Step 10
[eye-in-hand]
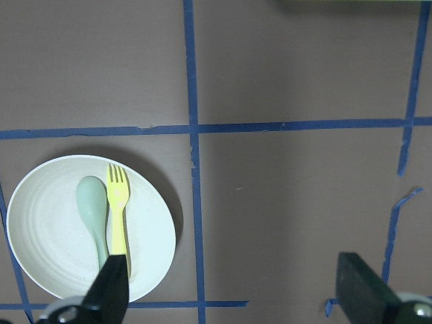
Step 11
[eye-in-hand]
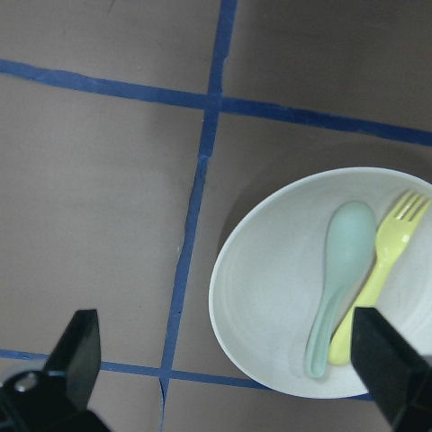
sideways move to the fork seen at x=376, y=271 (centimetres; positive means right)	12.2
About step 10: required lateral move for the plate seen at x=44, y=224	left
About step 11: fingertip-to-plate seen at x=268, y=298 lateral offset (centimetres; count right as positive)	4.5
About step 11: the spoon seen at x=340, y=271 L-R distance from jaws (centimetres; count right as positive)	9.6
